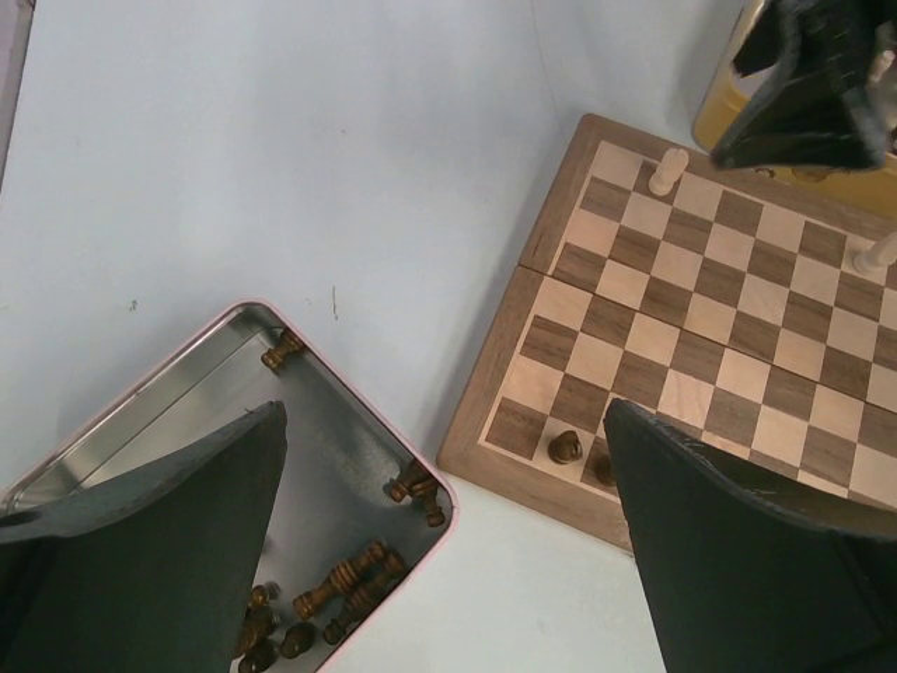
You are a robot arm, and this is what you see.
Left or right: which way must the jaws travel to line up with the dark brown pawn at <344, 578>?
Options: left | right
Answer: left
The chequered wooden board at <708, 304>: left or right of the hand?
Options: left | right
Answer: right
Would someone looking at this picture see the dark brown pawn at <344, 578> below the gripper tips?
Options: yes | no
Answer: yes
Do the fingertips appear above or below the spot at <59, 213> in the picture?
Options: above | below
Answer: below
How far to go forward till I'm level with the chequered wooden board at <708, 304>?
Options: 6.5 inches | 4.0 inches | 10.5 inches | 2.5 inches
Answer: 6.5 inches
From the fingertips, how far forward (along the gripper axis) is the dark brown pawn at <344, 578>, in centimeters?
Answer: 1.0 centimeters.
